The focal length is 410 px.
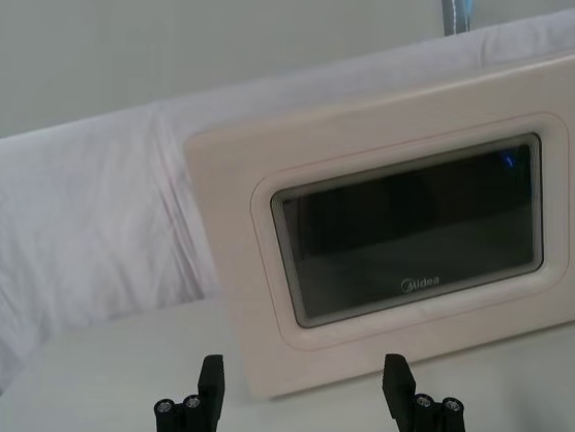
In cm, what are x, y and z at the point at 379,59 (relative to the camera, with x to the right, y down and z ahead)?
(14.2, -24.3, 64.6)

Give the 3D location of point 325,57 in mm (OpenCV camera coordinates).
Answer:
(79, -334, 875)

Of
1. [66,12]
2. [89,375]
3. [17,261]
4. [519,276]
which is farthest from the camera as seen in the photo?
[66,12]

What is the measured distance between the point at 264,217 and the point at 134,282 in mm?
449

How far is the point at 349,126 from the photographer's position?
0.308 meters

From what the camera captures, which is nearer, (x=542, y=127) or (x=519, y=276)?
(x=542, y=127)

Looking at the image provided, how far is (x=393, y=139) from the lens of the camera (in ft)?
1.033

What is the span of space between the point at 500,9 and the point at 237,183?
858 mm

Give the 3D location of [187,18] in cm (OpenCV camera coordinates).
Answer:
(-20.3, -40.2, 83.8)

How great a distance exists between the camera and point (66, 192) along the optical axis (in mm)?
636

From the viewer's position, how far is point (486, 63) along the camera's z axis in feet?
2.158

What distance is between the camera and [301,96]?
25.08 inches

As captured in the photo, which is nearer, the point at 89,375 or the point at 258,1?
the point at 89,375

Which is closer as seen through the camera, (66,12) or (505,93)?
(505,93)

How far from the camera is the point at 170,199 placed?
65.6cm

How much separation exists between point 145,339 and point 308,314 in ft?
0.997

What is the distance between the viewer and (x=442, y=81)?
317mm

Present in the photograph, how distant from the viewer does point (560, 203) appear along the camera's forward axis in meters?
0.351

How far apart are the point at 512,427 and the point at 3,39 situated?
3.376 ft

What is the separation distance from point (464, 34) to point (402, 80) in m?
0.126

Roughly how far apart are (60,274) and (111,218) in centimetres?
13.1

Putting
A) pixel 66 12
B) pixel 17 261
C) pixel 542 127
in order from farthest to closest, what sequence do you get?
1. pixel 66 12
2. pixel 17 261
3. pixel 542 127

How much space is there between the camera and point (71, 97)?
847 millimetres
